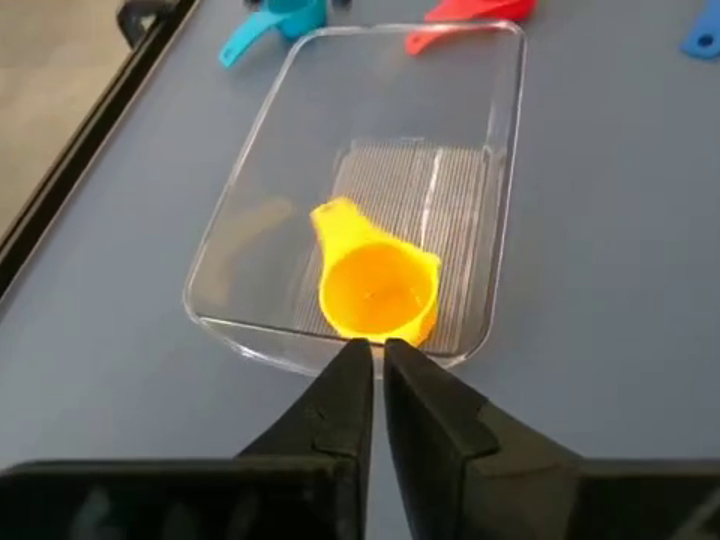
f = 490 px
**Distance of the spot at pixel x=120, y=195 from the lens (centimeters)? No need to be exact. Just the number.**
45

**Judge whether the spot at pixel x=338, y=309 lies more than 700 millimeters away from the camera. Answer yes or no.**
No

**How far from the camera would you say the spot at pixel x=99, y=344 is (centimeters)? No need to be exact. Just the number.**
37

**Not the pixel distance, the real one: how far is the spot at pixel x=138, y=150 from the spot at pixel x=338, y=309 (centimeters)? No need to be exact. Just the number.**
31

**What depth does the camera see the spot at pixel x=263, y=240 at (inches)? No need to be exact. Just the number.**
15

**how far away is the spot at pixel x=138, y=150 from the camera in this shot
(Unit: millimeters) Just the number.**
479

